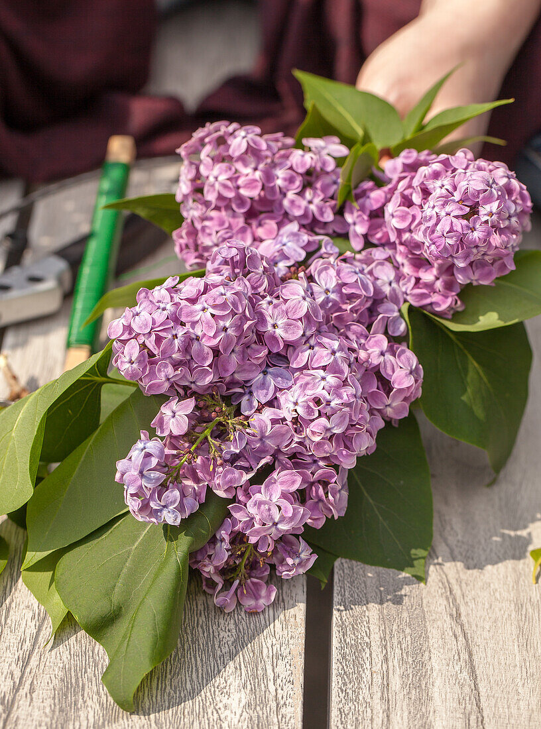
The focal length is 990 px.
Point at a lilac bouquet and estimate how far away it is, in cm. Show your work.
Position in the image: (294, 333)
Opposite edges: (191, 562), (407, 151)
Apparent span = √((407 − 191)² + (562 − 151)²) = 464 px
True span ≈ 20.4 cm
Depth = focal length × true span ÷ apparent span = 990 × 20.4 ÷ 464 = 43.5 cm
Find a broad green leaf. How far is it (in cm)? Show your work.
Position in the image: (133, 591)
Opposite edges: (103, 680), (210, 493)
Apparent span = √((210 − 103)² + (680 − 493)²) = 215 px
True span ≈ 9.3 cm
Depth = focal length × true span ÷ apparent span = 990 × 9.3 ÷ 215 = 42.8 cm
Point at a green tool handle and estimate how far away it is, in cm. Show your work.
Position in the image: (97, 256)
Opposite edges: (79, 346), (118, 162)
Apparent span = √((118 − 79)² + (346 − 162)²) = 188 px
True span ≈ 11.6 cm
Depth = focal length × true span ÷ apparent span = 990 × 11.6 ÷ 188 = 61.1 cm
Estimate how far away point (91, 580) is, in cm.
42.8
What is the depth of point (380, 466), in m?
0.485
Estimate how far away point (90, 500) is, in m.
0.442
